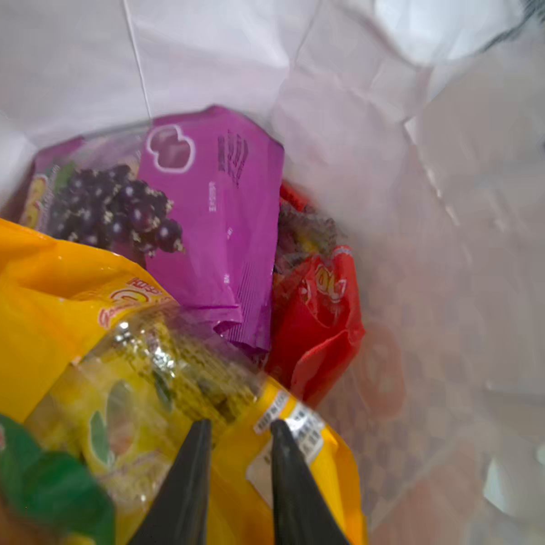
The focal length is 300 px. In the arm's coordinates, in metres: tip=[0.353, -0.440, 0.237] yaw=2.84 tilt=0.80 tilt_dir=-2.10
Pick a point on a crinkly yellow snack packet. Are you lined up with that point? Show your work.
Crinkly yellow snack packet: at (180, 373)
Where the gripper would land if lowered vertically: (236, 439)
Gap right in the picture ≈ -0.018 m
Gap up in the picture ≈ 0.018 m
Picture right, in the arm's axes = (cos(yaw), sin(yaw)) = (cos(2.84), sin(2.84)) = (-0.955, 0.297)
Picture up, in the arm's axes = (-sin(yaw), cos(yaw)) = (-0.297, -0.955)
Move = gap right * picture right + gap up * picture up = -0.018 * (-0.955, 0.297) + 0.018 * (-0.297, -0.955) = (0.012, -0.023) m
Target = tip + move = (0.353, -0.440) + (0.012, -0.023) = (0.365, -0.463) m
Distance to move = sqrt(0.012^2 + (-0.023)^2) = 0.026 m
Lined up (within 0.02 m)? 0.026 >= 0.02, so no
